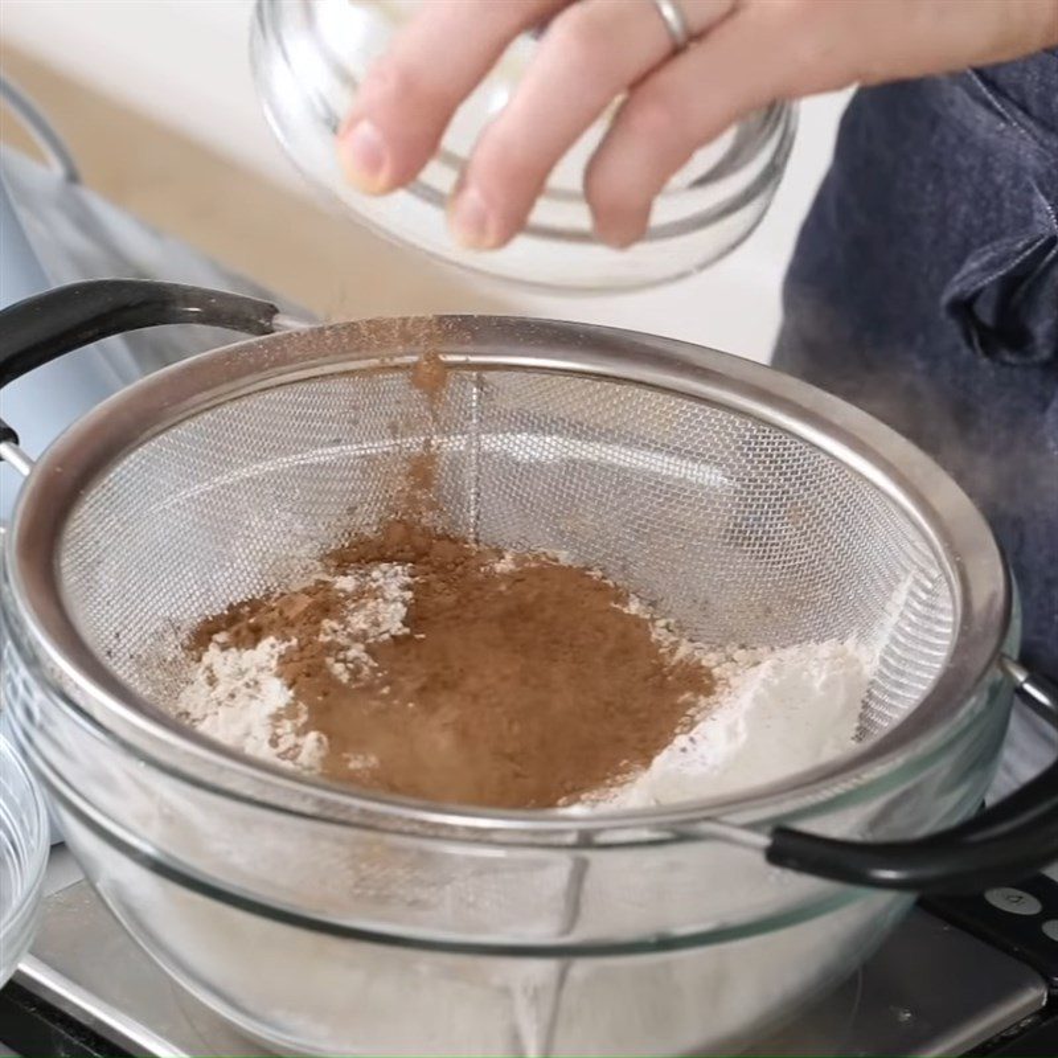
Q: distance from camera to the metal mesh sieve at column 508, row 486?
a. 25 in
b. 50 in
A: a
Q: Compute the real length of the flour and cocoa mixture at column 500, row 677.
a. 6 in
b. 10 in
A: a
